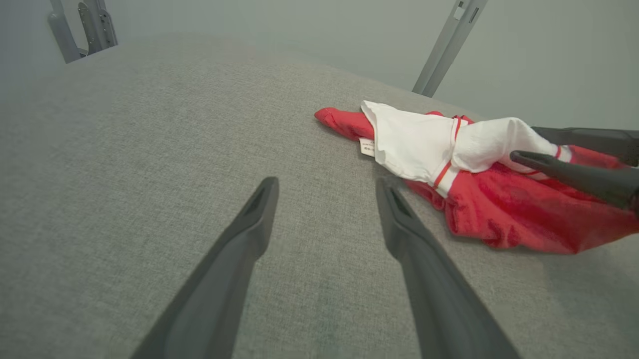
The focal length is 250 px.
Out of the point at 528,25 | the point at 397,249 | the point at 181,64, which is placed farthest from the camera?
the point at 528,25

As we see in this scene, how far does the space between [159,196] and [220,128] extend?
8.3cm

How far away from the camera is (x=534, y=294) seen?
17.4 centimetres

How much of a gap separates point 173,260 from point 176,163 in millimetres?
77

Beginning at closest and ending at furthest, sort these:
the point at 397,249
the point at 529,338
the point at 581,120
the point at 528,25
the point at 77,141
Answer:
the point at 397,249
the point at 529,338
the point at 77,141
the point at 528,25
the point at 581,120

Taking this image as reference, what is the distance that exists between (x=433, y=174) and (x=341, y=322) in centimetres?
13.5

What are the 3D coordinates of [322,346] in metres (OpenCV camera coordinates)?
(0.002, 0.097, 0.132)

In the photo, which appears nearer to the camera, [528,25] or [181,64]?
[181,64]

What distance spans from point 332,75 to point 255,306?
33.3 centimetres

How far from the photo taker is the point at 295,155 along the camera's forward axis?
0.22 m

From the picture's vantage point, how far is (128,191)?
16.4 cm

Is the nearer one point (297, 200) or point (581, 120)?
point (297, 200)

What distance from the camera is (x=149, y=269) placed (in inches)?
5.41

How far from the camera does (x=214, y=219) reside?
164 millimetres

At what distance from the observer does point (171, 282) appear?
136 millimetres

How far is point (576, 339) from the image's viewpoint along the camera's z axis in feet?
0.52

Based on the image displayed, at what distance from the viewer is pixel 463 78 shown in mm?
681

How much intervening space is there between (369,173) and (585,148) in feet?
0.61

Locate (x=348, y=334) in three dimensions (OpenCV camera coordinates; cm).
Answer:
(1.7, 9.4, 13.8)

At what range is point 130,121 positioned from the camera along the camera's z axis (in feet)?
0.68

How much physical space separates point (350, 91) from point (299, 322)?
0.29 metres

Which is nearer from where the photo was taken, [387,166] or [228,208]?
[228,208]

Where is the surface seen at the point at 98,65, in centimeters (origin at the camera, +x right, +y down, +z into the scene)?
(-25.1, -12.1, 26.5)
